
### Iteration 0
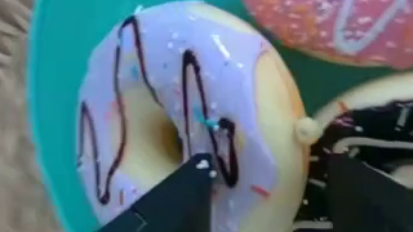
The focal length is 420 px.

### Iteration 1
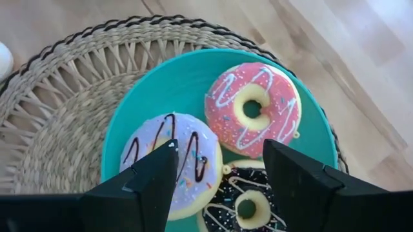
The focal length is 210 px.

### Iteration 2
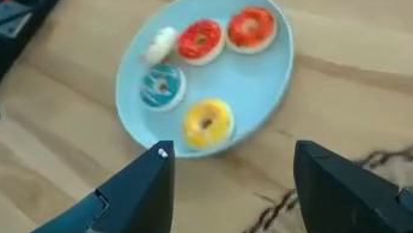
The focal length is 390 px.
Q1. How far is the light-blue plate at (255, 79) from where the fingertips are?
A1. 250 millimetres.

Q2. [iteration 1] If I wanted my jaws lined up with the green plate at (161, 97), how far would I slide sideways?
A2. 50 millimetres to the left.

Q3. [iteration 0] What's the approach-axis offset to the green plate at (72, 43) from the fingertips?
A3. 39 millimetres.

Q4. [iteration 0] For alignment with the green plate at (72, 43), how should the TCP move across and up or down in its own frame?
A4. 65 millimetres to the left, 27 millimetres up.

